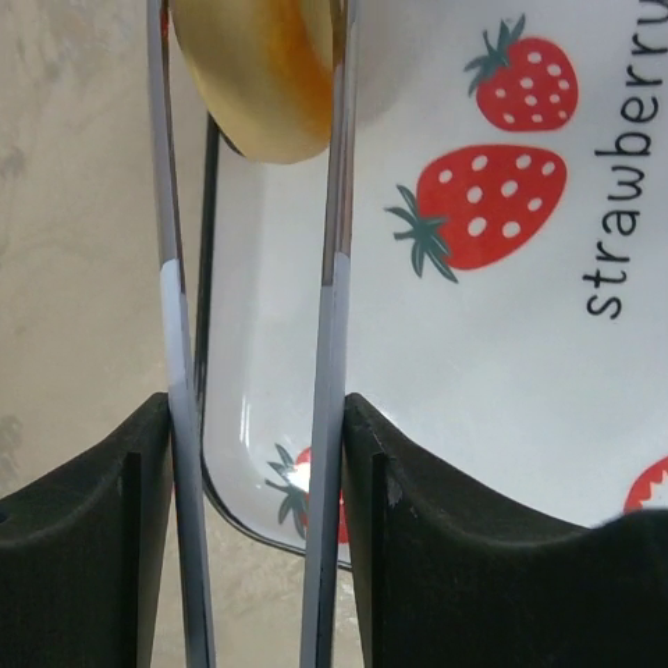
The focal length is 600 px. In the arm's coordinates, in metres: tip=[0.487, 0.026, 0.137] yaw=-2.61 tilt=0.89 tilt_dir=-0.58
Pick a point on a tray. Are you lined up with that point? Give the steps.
Tray: pixel (594, 334)
Spot straight below the gripper: (394, 348)
Offset right in the picture ~ 0.074 m
Offset up in the picture ~ 0.010 m
Picture right, in the arm's axes = (cos(yaw), sin(yaw)) = (cos(-2.61), sin(-2.61)) = (-0.862, -0.507)
Picture up, in the arm's axes = (-sin(yaw), cos(yaw)) = (0.507, -0.862)
Move = offset right * picture right + offset up * picture up = 0.074 * (-0.862, -0.507) + 0.010 * (0.507, -0.862) = (-0.059, -0.046) m
Goal = tip + move = (0.487, 0.026) + (-0.059, -0.046) = (0.428, -0.020) m
Distance to move = sqrt((-0.059)**2 + (-0.046)**2) = 0.075 m
Lined up (within 0.02 m)? 0.075 >= 0.02, so no
